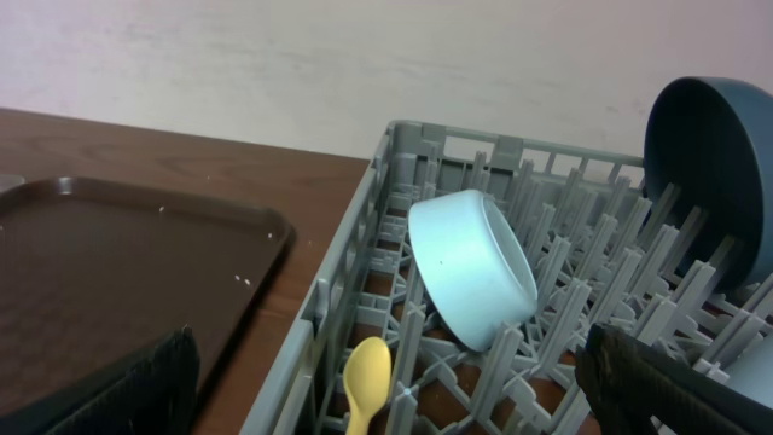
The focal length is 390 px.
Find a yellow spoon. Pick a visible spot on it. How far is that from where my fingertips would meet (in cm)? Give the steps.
Where the fingertips would meet: at (382, 359), depth ≈ 9.5 cm
Yellow spoon: at (368, 364), depth ≈ 25.4 cm
Forward = object depth - fingertip depth = 25.4 - 9.5 = 15.9 cm
Right of the fingertips ≈ -0.9 cm
Down from the fingertips ≈ 6.2 cm
Straight-line distance = sqrt(forward^2 + right^2 + down^2) = sqrt(15.9^2 + (-0.9)^2 + 6.2^2) = 17.1 cm
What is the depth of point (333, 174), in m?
0.562
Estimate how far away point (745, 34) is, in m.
0.495
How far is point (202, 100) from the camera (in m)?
0.593
